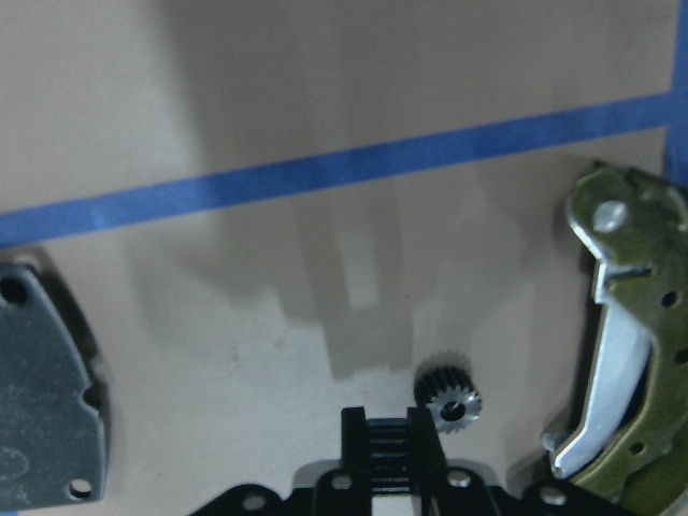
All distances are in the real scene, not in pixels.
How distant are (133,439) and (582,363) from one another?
16.2 cm

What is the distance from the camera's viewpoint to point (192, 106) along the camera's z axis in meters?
0.128

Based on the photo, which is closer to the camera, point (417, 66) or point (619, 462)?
point (417, 66)

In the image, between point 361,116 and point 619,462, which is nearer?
point 361,116

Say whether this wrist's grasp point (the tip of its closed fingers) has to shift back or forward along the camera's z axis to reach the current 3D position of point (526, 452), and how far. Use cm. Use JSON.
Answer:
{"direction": "forward", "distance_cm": 4.1}

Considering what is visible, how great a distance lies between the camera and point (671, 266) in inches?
5.85

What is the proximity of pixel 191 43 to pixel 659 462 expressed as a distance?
0.212 m

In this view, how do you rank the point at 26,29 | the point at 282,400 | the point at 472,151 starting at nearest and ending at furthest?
the point at 26,29 < the point at 472,151 < the point at 282,400

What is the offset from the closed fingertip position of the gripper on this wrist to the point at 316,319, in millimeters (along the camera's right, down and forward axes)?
(-22, -38, 1)

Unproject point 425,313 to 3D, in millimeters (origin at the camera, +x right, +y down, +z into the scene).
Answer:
(26, 18, 166)

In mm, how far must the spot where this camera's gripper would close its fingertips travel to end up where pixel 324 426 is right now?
29

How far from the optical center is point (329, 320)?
0.162m

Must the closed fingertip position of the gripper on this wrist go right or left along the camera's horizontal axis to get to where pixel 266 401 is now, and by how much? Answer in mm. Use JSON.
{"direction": "left", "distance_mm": 40}

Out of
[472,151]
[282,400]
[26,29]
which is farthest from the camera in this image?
[282,400]

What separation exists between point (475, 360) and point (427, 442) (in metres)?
0.052

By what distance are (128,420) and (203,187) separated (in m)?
0.087

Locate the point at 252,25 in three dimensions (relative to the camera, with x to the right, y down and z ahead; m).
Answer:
(-0.023, -0.058, 0.122)

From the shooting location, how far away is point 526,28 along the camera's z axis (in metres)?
0.132

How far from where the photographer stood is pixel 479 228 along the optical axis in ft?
0.508

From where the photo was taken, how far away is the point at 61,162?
0.129 meters

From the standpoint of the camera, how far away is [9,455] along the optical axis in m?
0.155

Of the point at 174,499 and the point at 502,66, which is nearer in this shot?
the point at 502,66

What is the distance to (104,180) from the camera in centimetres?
13.3

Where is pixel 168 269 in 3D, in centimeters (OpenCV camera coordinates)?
(-5.2, 0.3, 14.6)

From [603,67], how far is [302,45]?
8.4cm

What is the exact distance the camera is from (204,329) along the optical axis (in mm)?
156

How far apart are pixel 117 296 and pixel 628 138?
0.522 ft
